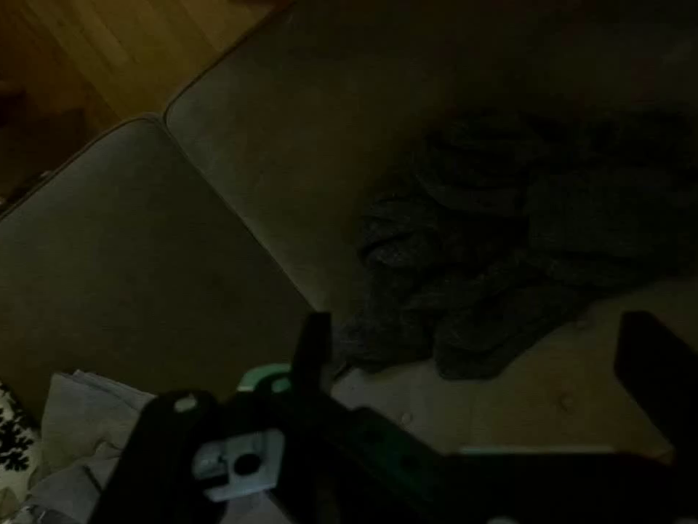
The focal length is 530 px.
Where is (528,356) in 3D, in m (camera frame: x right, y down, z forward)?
(0.266, 0.141, 0.775)

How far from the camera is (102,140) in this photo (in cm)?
84.1

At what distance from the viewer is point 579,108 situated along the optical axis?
69.4 cm

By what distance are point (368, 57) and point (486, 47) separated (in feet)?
0.526

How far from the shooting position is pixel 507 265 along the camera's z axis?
0.725 m

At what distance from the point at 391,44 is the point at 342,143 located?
0.500ft

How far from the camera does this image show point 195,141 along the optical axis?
81.4 cm

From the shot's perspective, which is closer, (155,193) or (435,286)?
(435,286)

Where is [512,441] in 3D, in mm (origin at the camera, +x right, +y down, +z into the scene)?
(227, 248, 725)

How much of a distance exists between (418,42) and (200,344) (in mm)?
604

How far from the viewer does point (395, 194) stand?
0.741 m

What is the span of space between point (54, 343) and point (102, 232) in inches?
8.98

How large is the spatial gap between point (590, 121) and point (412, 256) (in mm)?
295

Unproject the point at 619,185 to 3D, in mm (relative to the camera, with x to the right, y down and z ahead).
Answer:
(335, -94, 642)

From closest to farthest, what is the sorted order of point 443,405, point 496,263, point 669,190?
point 669,190 < point 496,263 < point 443,405

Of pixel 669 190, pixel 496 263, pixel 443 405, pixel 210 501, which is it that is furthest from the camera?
pixel 443 405

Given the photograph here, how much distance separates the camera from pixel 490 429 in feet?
2.473

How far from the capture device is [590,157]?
0.662 meters

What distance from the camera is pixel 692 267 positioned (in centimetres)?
67.2

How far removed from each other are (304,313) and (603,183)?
1.672 ft

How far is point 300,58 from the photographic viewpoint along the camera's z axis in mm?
749

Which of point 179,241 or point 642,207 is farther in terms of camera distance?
point 179,241

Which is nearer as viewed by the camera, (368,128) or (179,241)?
(368,128)
